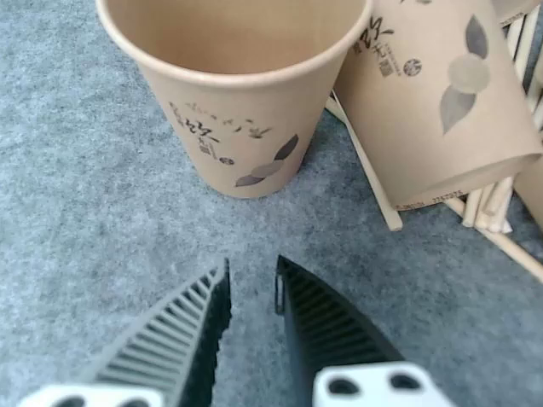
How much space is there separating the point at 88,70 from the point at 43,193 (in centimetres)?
6.5

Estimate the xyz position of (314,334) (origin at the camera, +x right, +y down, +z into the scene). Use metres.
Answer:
(0.011, 0.032, 0.095)

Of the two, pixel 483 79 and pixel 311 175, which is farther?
pixel 311 175

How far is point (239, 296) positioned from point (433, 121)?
91 mm

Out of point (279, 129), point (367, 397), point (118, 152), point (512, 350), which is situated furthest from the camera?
point (118, 152)

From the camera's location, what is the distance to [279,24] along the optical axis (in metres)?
0.143

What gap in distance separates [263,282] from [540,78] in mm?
148

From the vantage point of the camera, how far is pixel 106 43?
0.192 metres

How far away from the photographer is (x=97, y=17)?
0.198 metres

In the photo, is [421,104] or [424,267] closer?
[421,104]

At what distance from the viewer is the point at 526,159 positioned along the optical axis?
0.123m

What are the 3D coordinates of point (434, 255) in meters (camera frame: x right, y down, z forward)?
(0.065, 0.021, 0.155)

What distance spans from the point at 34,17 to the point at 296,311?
202 millimetres

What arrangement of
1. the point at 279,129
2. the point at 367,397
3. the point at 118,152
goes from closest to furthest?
the point at 367,397 → the point at 279,129 → the point at 118,152

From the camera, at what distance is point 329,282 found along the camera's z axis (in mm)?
150

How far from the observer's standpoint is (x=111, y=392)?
2.80 inches

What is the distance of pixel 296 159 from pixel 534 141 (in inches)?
2.98

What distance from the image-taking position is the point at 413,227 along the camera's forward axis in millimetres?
159

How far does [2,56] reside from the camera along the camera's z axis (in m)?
0.188

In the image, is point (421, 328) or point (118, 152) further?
point (118, 152)

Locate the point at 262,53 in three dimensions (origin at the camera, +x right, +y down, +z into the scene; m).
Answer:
(-0.003, -0.060, 0.155)

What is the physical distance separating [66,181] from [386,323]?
142 mm

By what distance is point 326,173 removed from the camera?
167mm
